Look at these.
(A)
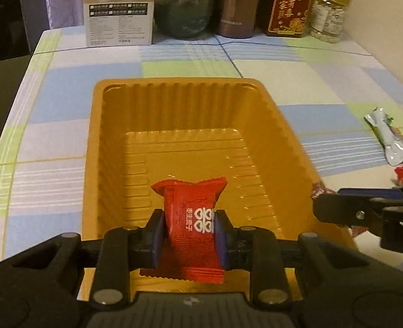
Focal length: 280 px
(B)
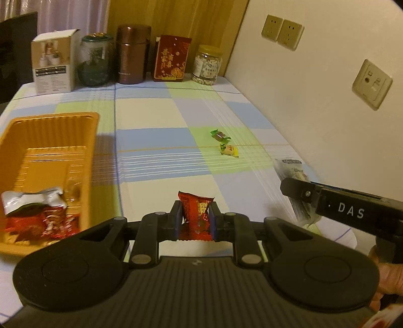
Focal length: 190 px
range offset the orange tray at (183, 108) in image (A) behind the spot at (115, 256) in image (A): 27 cm.
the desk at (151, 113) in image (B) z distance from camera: 46 cm.
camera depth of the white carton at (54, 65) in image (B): 38 cm.
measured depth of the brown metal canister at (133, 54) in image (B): 49 cm.
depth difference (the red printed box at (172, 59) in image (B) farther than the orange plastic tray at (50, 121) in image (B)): 28 cm.
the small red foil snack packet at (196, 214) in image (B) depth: 14 cm.
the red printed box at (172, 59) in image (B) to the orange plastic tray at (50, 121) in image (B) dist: 43 cm.
